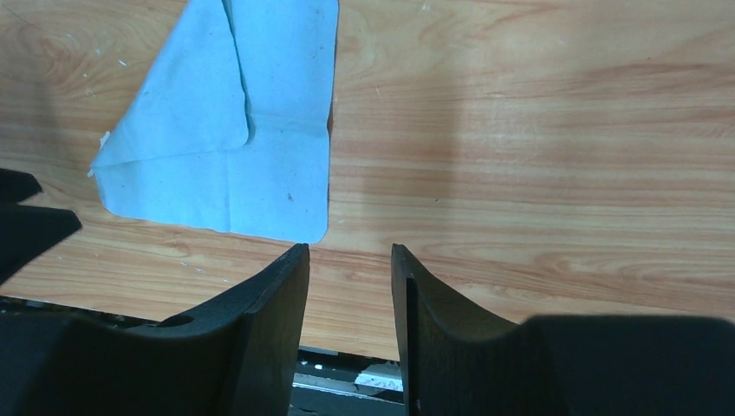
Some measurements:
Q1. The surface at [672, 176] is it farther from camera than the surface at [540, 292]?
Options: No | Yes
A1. No

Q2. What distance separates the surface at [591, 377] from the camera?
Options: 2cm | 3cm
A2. 3cm

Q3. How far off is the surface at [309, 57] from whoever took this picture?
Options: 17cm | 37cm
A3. 17cm

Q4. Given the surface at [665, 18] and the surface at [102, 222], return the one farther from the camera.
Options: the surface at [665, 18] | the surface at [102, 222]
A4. the surface at [102, 222]

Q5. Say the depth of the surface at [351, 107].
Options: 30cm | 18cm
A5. 18cm

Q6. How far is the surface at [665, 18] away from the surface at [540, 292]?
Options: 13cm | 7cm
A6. 13cm

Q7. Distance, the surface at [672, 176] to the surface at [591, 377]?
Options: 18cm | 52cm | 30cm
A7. 18cm

